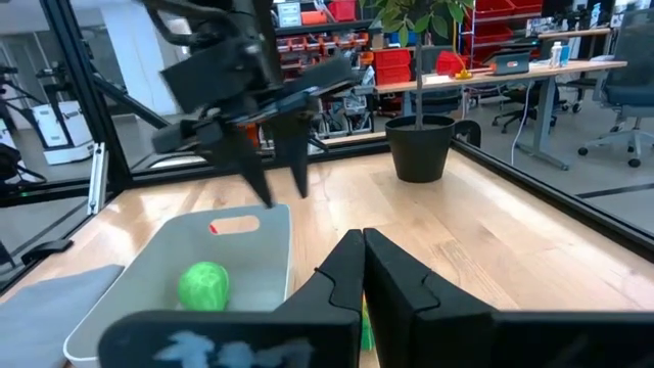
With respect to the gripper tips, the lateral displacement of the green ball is 12.9 centimetres left.
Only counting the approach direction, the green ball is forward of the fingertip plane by 16.0 centimetres.
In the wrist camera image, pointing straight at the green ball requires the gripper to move down.
